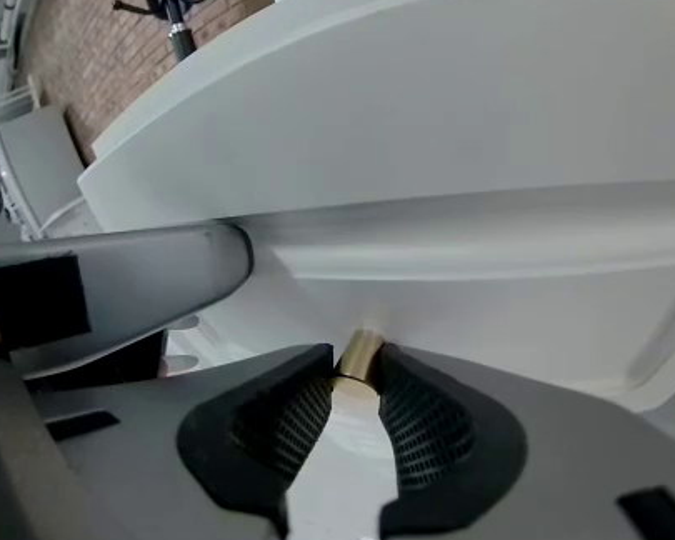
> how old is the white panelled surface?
i can't tell its age from the photo.
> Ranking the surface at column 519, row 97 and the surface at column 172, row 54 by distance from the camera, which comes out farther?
The surface at column 172, row 54 is deeper.
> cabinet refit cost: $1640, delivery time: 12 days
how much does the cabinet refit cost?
the cabinet refit costs $1640.
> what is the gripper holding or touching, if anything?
a small brass-coloured knob
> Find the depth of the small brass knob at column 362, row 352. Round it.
11 centimetres, roughly.
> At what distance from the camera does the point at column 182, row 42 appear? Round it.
Roughly 35 centimetres from the viewpoint.
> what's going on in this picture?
a gripper with black ridged fingertips is closed around a small brass-coloured piece in front of a white panelled surface, with a brick-patterned area in the background.
